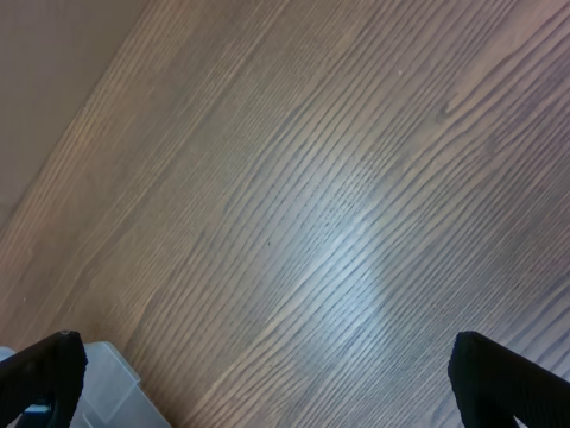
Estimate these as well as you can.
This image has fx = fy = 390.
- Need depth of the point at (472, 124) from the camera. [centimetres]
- 35.6 centimetres
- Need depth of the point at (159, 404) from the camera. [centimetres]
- 43.1 centimetres
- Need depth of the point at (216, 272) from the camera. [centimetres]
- 42.1 centimetres
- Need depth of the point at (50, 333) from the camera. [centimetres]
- 48.6 centimetres
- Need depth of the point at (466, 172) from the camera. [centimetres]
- 35.5 centimetres
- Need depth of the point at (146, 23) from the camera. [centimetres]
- 47.2 centimetres
